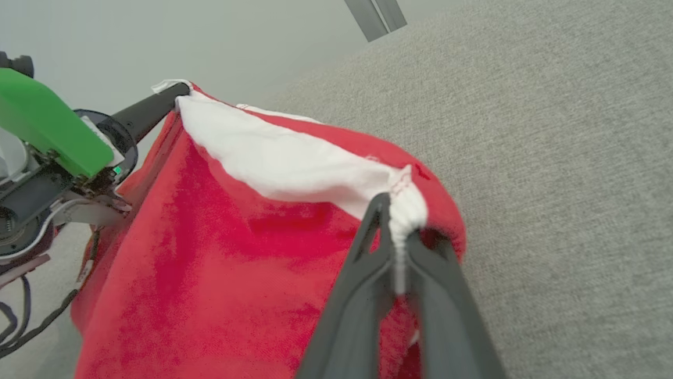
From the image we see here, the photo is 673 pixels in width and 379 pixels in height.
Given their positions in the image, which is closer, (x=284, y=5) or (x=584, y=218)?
(x=584, y=218)

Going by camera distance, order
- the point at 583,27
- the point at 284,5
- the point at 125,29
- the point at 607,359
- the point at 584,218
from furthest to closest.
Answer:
1. the point at 125,29
2. the point at 284,5
3. the point at 583,27
4. the point at 584,218
5. the point at 607,359

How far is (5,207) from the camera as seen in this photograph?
0.21 meters

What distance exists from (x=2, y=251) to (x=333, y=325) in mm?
218

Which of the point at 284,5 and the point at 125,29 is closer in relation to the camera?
the point at 284,5

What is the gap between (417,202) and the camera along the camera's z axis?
89 mm

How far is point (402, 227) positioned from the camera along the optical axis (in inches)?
3.37

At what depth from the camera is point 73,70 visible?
803 mm

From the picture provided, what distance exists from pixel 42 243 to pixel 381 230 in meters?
0.21

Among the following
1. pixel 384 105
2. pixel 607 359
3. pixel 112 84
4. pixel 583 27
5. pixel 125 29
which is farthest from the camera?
pixel 112 84

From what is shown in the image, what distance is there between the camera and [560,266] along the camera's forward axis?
0.12 m

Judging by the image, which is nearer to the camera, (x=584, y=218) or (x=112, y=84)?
(x=584, y=218)

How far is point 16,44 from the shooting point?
2.554 feet

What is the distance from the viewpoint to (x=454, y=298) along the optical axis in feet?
0.22

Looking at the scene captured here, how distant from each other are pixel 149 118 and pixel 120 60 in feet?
1.94

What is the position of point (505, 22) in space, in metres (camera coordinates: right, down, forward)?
(0.108, -0.107, 0.231)

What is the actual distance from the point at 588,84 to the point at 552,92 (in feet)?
0.05

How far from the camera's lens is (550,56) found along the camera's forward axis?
182 millimetres

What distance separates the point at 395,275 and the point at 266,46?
0.69 metres

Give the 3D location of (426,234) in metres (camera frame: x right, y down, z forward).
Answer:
(0.021, 0.010, 0.087)

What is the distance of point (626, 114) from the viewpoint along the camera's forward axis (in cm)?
13.7

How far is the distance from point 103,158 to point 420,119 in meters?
0.18

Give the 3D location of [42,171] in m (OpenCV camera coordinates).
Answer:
(-0.159, -0.010, 0.226)
